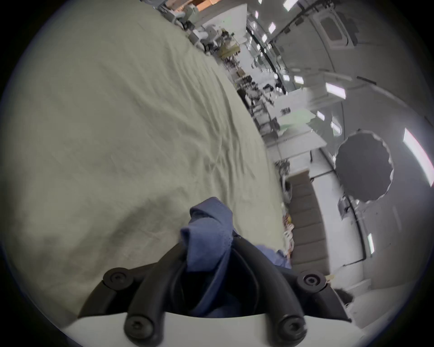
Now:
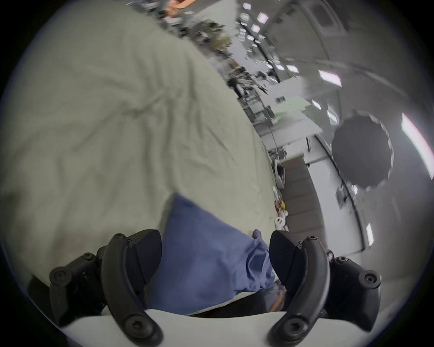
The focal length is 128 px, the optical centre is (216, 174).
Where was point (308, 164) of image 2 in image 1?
[312, 178]
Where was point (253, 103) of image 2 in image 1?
[260, 114]
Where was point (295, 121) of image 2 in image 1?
[300, 134]
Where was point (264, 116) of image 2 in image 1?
[270, 128]
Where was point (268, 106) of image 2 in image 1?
[275, 118]
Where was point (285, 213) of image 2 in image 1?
[291, 226]
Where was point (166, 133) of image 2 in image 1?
[230, 180]
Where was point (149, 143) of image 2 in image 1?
[224, 193]
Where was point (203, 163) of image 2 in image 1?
[248, 199]
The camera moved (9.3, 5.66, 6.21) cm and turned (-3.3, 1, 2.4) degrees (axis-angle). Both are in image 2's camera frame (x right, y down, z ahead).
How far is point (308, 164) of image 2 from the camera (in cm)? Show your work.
Same point in image 1: (312, 178)
Lens distortion: too large to triangulate
Estimated depth ≈ 150.3 cm
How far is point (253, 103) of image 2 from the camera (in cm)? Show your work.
Same point in image 1: (260, 114)
Lens distortion: too large to triangulate
Estimated depth ≈ 382.5 cm
